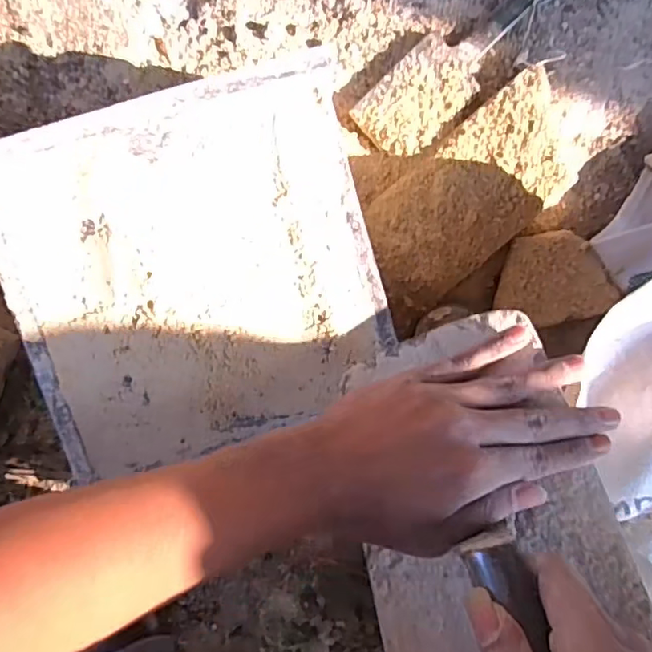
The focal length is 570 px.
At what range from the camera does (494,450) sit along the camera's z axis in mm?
302

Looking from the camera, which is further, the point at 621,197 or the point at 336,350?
the point at 621,197

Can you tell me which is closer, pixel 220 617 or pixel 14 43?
pixel 14 43

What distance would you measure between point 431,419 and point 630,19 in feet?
1.336

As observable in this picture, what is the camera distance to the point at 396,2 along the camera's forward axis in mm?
468

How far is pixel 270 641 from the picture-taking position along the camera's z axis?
519mm

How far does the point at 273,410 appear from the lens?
37.2cm

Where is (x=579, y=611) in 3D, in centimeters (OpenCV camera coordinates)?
(10.4, 11.8, 23.4)

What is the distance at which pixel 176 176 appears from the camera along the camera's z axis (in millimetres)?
346

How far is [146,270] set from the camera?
13.84 inches

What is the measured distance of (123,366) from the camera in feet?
1.180

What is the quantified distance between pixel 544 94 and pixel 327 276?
25.6 centimetres

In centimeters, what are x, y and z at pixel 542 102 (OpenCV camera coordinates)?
(17.4, -18.0, 46.1)

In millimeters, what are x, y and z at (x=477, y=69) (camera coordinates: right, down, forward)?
(125, -214, 476)

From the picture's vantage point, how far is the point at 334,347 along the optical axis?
0.366 meters

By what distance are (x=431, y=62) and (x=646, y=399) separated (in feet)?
0.997

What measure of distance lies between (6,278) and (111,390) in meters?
0.094

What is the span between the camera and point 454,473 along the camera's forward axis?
29.0 centimetres

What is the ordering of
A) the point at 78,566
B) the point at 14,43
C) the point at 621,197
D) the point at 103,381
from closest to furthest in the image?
the point at 78,566
the point at 103,381
the point at 14,43
the point at 621,197

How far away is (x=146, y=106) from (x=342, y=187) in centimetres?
12.7

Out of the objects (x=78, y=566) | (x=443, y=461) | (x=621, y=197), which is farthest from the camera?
(x=621, y=197)

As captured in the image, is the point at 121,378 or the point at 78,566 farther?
the point at 121,378

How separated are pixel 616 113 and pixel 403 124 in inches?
7.55
